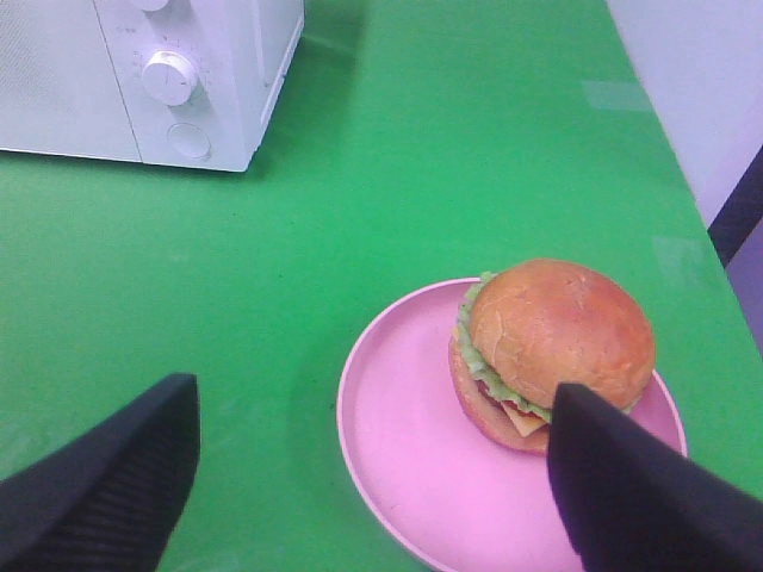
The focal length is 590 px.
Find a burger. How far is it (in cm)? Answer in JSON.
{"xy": [541, 324], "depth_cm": 31.6}
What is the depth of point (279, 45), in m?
0.573
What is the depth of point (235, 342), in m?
0.421
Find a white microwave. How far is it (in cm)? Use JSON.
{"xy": [157, 82], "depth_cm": 43.9}
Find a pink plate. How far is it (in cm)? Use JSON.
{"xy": [465, 501], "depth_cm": 35.2}
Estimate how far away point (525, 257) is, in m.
0.486
